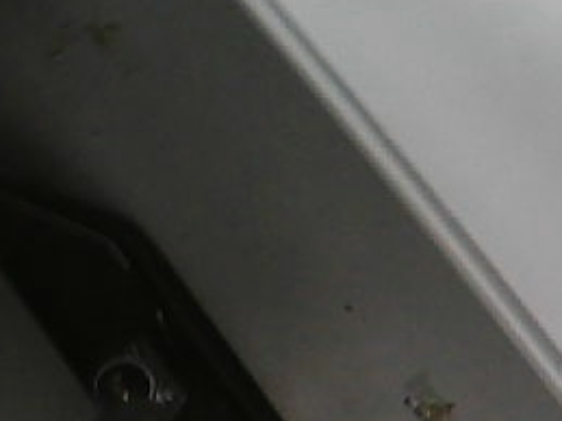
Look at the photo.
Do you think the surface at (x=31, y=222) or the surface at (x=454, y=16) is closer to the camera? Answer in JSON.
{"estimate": "surface at (x=454, y=16)"}

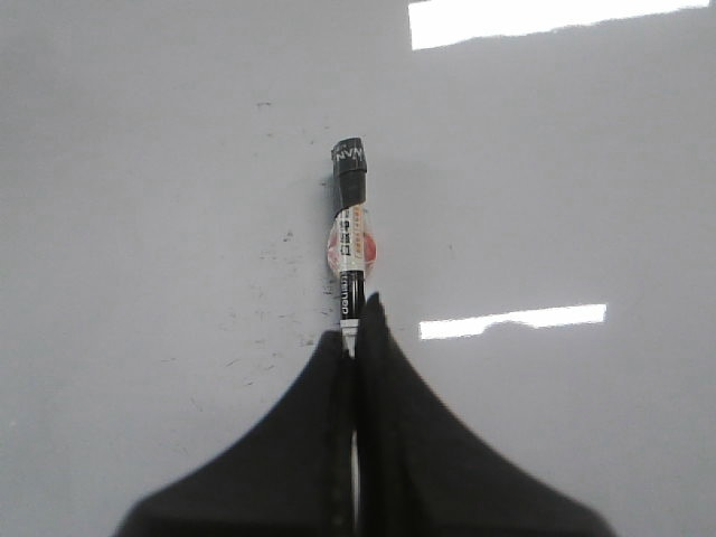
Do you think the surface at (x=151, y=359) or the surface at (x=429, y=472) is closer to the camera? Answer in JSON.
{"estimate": "surface at (x=429, y=472)"}

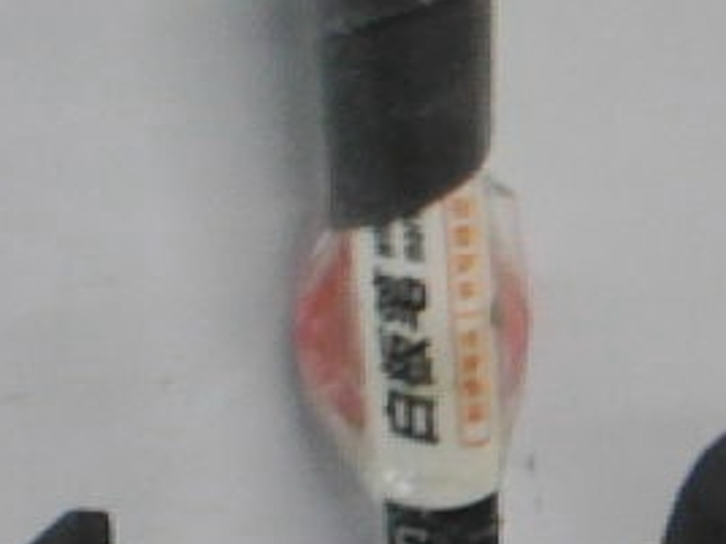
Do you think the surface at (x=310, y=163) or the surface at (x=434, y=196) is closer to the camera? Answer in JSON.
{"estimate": "surface at (x=434, y=196)"}

